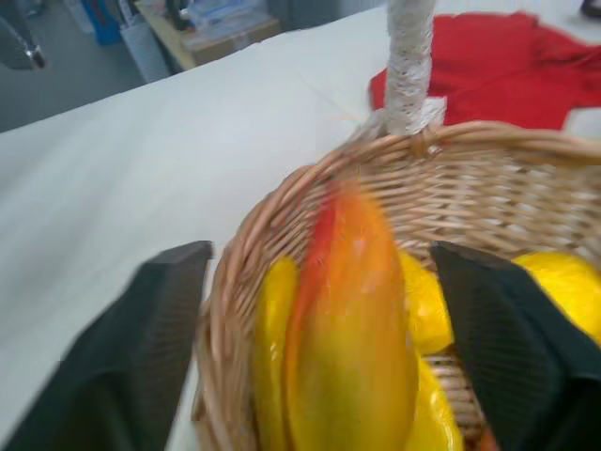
| measured depth of the mango near column 349, row 339 | 0.12 m |
| measured depth of the spot at pixel column 373, row 285 | 0.13 m |
| measured depth of the spot at pixel column 296, row 264 | 0.18 m |
| measured depth of the spot at pixel column 458, row 268 | 0.09 m |
| measured depth of the spot at pixel column 529, row 85 | 0.37 m |
| measured depth of the spot at pixel column 377, row 163 | 0.20 m |
| range the spot at pixel column 251, row 374 to the mango near column 349, row 339 | 0.05 m |
